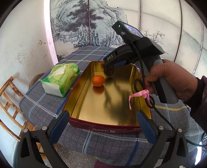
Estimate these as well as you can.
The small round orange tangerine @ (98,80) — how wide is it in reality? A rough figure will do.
About 4 centimetres across.
